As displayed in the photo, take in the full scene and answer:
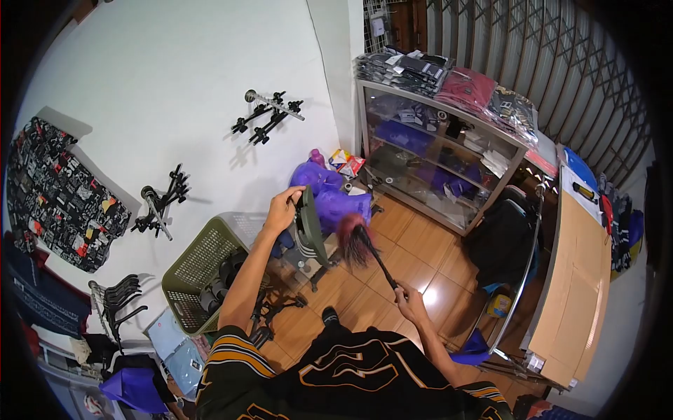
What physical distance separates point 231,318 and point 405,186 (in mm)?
1678

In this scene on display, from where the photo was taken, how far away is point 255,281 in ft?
1.47

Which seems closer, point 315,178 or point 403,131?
point 315,178

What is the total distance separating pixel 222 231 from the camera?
1118 millimetres

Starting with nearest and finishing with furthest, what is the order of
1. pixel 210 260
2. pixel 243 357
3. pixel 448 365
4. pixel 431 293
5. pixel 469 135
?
pixel 243 357, pixel 448 365, pixel 469 135, pixel 210 260, pixel 431 293

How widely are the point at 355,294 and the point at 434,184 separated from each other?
37.88 inches

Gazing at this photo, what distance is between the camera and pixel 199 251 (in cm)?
104.5

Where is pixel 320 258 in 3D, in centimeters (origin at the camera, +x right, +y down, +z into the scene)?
(-3.5, 12.9, 64.2)

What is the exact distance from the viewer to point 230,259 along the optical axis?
1.11 meters

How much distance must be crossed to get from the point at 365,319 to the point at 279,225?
3.987ft

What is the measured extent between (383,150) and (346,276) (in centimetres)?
109.0

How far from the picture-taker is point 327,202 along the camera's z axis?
1.16 meters

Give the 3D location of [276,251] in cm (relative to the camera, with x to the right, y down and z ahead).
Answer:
(-36.6, 23.9, 136.3)

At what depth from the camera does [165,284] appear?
34.31 inches

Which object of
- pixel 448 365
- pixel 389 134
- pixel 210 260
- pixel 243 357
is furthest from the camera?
pixel 389 134

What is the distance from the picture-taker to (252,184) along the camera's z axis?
1.17 meters

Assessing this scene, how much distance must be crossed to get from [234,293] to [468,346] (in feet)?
3.14

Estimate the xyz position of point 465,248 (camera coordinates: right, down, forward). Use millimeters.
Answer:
(1033, 255, 1433)

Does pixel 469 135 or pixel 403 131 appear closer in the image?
pixel 469 135

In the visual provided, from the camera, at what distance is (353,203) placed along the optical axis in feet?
3.89

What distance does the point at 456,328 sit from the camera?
4.078ft

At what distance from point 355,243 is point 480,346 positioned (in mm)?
762
